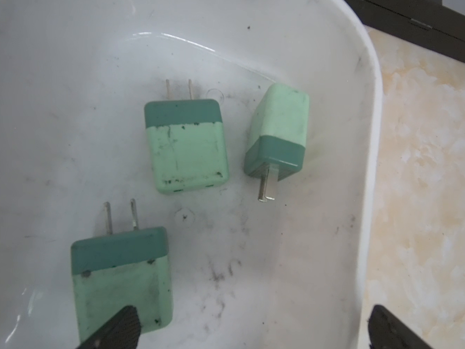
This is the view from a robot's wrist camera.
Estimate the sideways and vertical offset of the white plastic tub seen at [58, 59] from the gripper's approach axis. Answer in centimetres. Left: 9.5 centimetres and up: 8.9 centimetres.
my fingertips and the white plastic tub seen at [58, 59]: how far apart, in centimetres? Approx. 14.6 centimetres.
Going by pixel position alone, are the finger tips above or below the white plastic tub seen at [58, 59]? Below.
